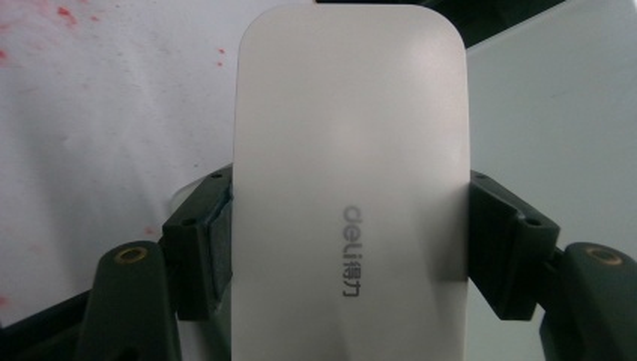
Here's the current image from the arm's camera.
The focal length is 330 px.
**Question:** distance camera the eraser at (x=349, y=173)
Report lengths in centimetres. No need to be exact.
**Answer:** 8 cm

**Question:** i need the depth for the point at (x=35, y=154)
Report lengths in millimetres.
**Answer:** 90 mm

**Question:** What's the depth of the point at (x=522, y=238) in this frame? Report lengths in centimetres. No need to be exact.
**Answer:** 6 cm

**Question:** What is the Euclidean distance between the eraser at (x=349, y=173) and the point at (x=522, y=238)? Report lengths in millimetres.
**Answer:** 37 mm

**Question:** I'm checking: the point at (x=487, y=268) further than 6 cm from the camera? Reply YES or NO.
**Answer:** YES

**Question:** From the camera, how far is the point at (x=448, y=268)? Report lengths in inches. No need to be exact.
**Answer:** 3 in

